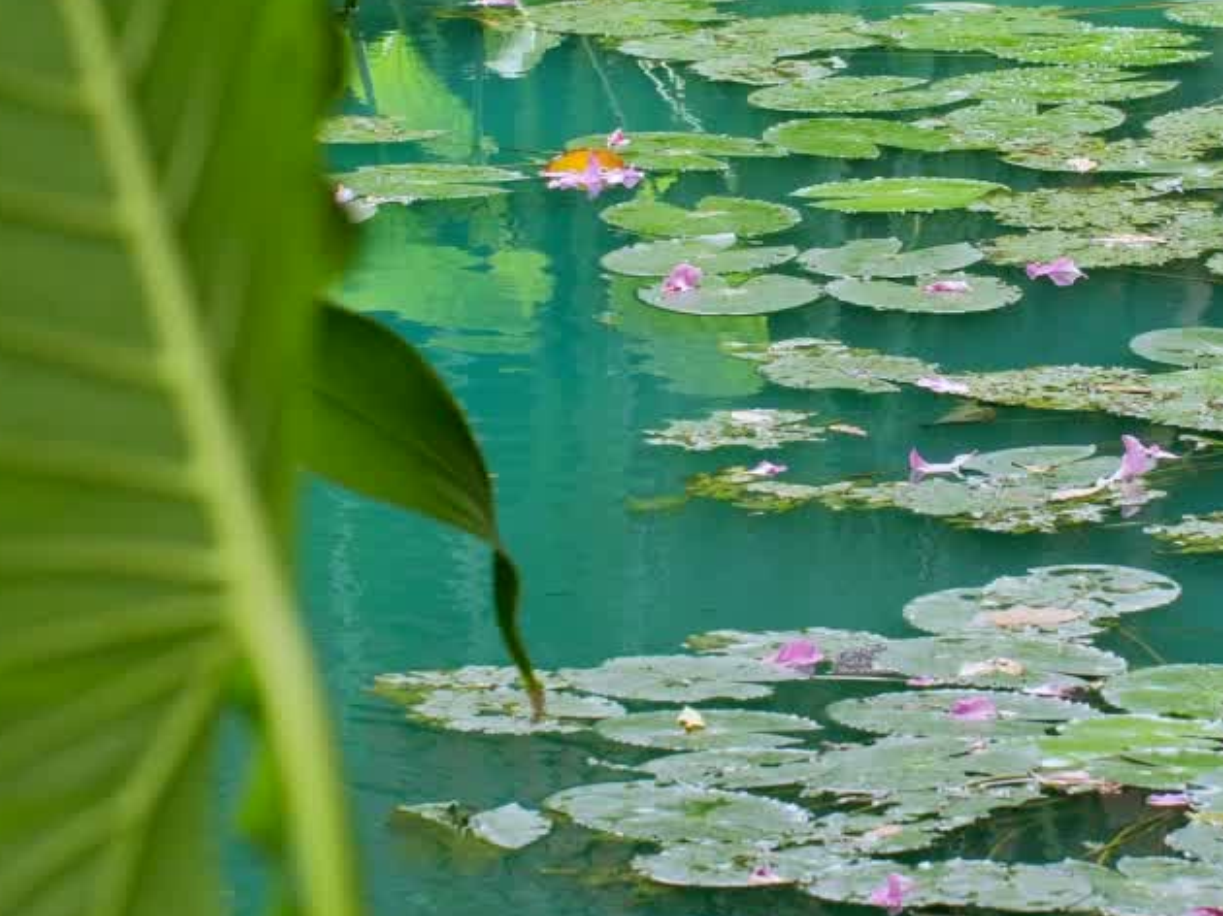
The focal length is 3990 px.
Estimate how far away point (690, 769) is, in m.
3.90
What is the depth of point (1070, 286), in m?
5.40
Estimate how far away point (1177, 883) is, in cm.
366.3
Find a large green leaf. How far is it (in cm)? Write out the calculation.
Pixel: (406, 449)
Edges: (321, 311), (540, 709)
Size in pixels = √((540 − 321)² + (709 − 311)²) = 454 px
True size ≈ 23.9 cm
Distance from the camera = focal length × true size ÷ size in pixels = 3990 × 23.9 ÷ 454 = 210.0 cm
